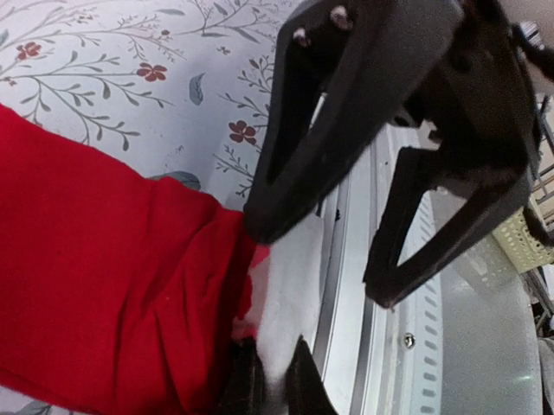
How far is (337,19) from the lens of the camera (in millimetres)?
73

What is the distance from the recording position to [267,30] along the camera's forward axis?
0.251 m

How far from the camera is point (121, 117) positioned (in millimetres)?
120

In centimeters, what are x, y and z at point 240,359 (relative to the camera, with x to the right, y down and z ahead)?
(-1.0, 4.6, 7.8)

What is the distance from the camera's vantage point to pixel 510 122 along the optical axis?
2.76 inches

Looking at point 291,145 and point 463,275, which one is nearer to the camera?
point 291,145

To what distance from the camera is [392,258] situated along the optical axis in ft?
0.361

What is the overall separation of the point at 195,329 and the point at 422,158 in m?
0.116

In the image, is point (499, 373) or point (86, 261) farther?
point (499, 373)

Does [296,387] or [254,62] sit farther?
[254,62]

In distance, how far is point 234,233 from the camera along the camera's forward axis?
0.112 metres

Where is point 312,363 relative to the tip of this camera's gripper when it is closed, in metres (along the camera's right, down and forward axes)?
(0.011, -0.006, -0.018)

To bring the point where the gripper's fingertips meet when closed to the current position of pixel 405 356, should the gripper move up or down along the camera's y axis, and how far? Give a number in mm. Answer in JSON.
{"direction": "down", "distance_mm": 38}

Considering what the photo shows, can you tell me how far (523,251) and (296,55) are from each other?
51.5 cm

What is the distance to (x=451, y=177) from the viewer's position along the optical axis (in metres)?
0.103

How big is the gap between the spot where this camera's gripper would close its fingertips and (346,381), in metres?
0.054

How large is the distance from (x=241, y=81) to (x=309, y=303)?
0.486 feet

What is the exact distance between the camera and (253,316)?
84 millimetres

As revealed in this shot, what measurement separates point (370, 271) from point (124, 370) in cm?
9.6

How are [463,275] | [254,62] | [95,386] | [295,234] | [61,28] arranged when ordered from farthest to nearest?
1. [463,275]
2. [254,62]
3. [61,28]
4. [295,234]
5. [95,386]

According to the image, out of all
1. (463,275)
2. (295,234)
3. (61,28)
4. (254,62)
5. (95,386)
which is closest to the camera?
(95,386)

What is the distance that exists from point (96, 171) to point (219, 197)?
0.055 meters

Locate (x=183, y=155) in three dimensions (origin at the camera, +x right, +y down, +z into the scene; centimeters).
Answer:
(-4.2, -2.2, 13.0)

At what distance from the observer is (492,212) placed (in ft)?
0.276

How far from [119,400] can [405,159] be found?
0.487ft

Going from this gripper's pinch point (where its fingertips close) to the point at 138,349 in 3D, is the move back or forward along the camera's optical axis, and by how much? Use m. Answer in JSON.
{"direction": "back", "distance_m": 0.017}

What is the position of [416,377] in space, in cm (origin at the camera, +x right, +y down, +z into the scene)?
(8.6, 10.5, 14.3)
